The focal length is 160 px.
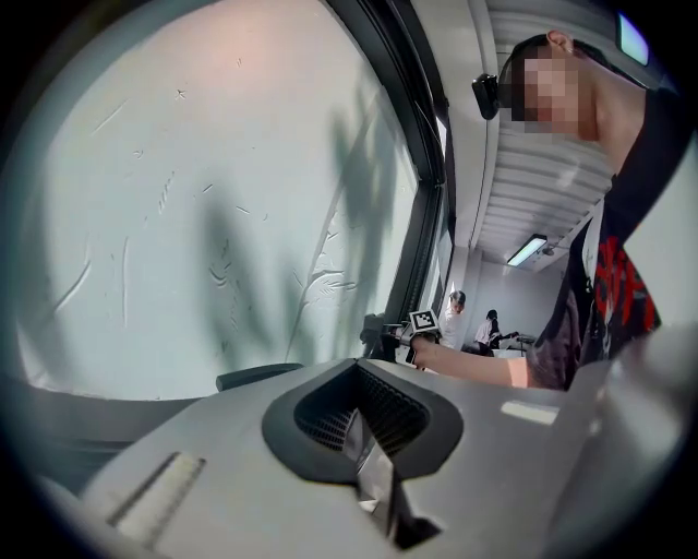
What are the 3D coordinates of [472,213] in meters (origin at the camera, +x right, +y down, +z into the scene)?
(1.659, -0.892, 1.824)

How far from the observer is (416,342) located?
1.319 ft

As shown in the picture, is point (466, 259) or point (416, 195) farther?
point (466, 259)

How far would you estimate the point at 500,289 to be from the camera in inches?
102.60

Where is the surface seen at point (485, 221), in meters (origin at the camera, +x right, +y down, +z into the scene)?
(2.107, -0.906, 2.037)

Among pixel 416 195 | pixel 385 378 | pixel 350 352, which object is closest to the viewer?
pixel 385 378

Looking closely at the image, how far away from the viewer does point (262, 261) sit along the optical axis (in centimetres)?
19.6

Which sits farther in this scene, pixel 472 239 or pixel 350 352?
pixel 472 239

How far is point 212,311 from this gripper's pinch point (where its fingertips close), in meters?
0.169

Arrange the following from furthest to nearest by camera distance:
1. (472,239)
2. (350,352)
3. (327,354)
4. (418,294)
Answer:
(472,239), (418,294), (350,352), (327,354)

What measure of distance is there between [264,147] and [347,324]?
37.0 cm

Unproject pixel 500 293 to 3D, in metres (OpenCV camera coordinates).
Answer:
(2.994, 0.265, 2.597)

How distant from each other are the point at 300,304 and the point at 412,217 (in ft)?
1.818

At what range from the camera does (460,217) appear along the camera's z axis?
6.525ft

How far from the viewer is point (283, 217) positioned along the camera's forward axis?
0.206m

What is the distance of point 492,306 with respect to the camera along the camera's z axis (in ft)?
8.597

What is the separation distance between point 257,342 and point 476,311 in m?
3.675

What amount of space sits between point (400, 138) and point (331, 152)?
1.236 ft

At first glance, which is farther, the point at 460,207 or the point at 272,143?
the point at 460,207

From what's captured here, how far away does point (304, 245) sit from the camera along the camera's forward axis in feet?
0.809

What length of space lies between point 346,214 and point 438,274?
6.144 ft

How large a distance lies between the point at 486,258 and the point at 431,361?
3.661 m

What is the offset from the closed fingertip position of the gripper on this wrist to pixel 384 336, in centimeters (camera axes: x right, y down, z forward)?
(9.7, 11.6, 35.9)

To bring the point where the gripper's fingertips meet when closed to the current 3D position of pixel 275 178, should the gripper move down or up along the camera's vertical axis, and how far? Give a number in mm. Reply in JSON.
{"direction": "up", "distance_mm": 184}

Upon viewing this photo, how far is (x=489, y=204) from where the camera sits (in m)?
1.730

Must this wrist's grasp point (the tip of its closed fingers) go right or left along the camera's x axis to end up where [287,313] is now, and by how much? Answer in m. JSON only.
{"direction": "left", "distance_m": 0.103}

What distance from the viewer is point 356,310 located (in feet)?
1.345
